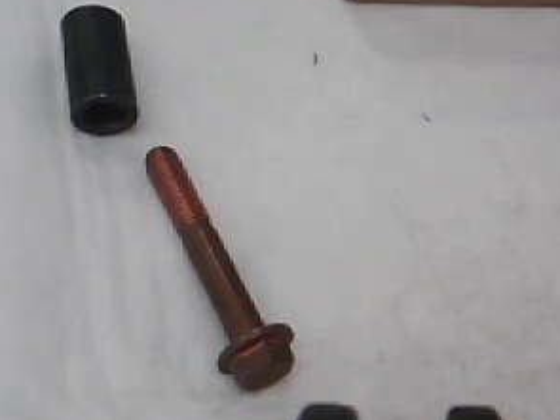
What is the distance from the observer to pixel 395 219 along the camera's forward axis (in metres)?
0.287

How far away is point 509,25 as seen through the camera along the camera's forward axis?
1.168 feet

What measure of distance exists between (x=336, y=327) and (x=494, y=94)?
0.121 meters

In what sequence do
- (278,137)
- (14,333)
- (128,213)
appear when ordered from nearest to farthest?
(14,333)
(128,213)
(278,137)

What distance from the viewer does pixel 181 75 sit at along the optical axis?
29.3 centimetres

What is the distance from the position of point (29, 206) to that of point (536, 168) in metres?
0.167

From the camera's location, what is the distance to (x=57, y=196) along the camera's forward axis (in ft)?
0.845

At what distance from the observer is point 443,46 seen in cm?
33.8

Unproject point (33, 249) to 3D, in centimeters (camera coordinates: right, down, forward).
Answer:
(-6.2, 1.0, 24.7)

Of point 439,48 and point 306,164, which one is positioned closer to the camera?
point 306,164

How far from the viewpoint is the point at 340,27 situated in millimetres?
327

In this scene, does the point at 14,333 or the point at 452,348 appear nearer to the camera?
the point at 14,333

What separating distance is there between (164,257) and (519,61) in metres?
0.165

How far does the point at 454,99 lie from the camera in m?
0.324

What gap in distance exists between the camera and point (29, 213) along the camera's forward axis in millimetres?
253

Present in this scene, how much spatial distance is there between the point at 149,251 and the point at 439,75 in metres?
0.130

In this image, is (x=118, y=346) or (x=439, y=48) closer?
(x=118, y=346)

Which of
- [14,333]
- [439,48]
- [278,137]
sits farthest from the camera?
[439,48]

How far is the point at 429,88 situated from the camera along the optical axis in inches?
12.74

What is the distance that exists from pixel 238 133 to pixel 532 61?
0.423 feet

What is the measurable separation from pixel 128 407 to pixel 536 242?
0.143 m

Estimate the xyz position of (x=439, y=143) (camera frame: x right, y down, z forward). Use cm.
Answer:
(5.3, -2.2, 31.1)

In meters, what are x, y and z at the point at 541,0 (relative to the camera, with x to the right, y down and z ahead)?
(0.103, -0.083, 0.363)
